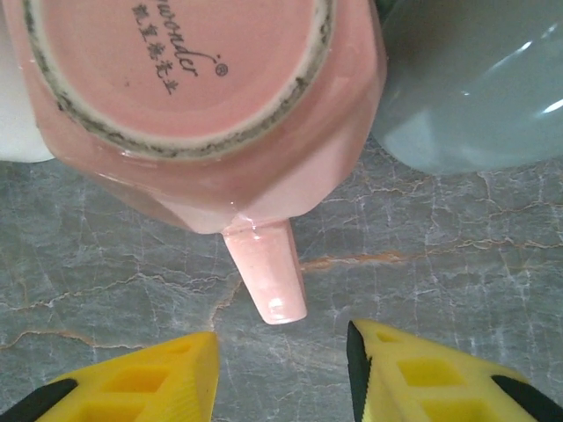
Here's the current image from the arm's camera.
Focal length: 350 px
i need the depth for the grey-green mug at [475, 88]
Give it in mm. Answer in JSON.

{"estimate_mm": 83}

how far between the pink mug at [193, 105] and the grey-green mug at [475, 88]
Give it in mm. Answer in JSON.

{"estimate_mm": 69}

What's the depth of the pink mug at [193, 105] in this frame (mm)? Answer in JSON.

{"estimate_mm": 54}

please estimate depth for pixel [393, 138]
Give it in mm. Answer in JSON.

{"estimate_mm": 143}

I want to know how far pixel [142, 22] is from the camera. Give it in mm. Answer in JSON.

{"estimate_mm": 54}

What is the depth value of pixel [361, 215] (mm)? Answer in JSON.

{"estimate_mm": 163}

